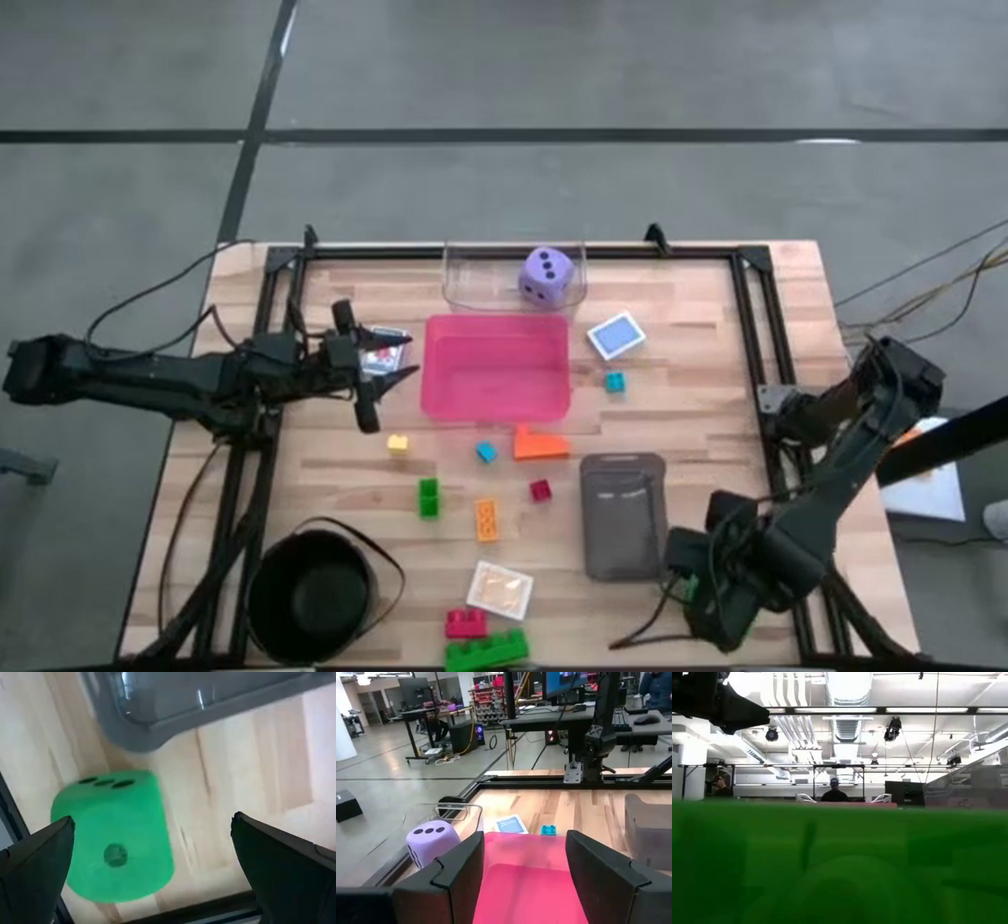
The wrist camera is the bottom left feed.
1. Robot, how far forward along the gripper's pointing direction is the green die at [110, 851] from your fingertips? Give it in millimetres. Roughly is fine. Return JSON.
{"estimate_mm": 40}
2. Is the green die at [110, 851] sitting left or right of the fingertips? Return JSON.
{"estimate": "left"}
